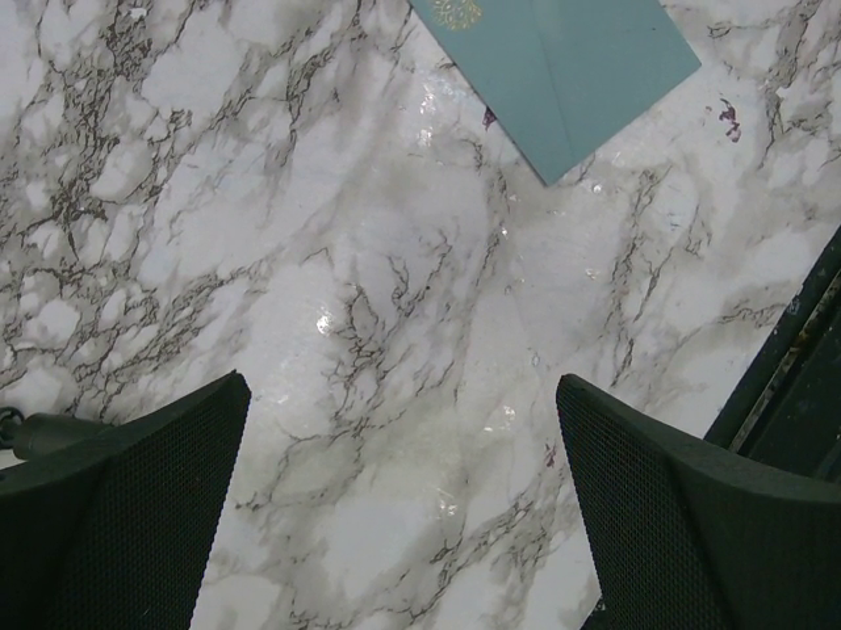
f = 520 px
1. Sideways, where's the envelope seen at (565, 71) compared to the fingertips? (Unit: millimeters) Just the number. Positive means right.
85
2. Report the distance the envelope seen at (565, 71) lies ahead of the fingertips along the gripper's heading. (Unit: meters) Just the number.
0.206
